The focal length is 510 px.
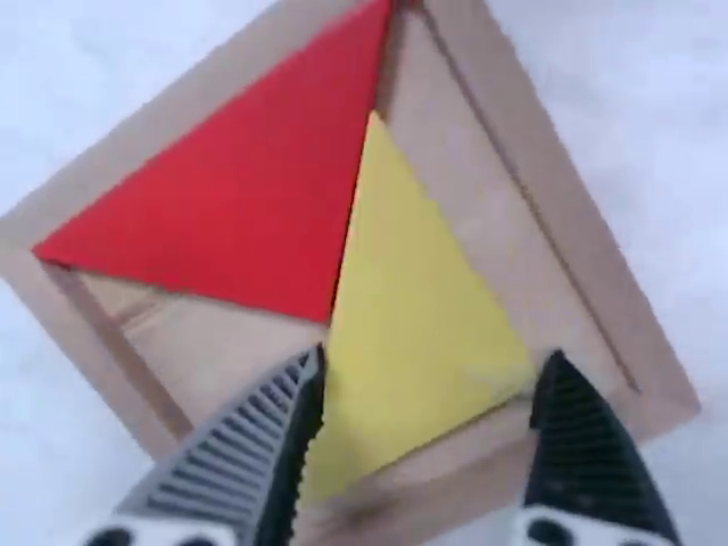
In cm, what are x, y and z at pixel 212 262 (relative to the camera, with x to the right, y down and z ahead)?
(-3.4, -0.3, 11.5)

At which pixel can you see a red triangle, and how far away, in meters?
(228, 217), 0.112 meters

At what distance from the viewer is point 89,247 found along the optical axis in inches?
4.58

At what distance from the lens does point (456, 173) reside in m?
0.109

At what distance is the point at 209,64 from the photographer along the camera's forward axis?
0.104 meters

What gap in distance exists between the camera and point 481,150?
10.7 centimetres

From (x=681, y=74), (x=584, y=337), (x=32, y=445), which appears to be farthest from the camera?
(x=32, y=445)

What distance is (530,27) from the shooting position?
96 millimetres

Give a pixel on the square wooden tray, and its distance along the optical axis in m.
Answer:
(104, 330), 0.124 m

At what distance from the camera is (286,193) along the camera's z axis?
110 millimetres

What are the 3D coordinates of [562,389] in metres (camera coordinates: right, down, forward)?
(0.041, 0.024, 0.106)

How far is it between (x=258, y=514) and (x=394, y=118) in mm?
78

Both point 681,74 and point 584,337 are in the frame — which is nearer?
point 681,74

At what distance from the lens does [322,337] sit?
0.121 metres

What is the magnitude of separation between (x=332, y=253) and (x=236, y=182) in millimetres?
25

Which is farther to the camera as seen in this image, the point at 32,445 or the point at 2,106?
the point at 32,445

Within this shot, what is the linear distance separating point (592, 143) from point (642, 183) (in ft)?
0.043

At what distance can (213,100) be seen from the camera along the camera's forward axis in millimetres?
106

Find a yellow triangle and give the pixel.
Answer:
(416, 330)
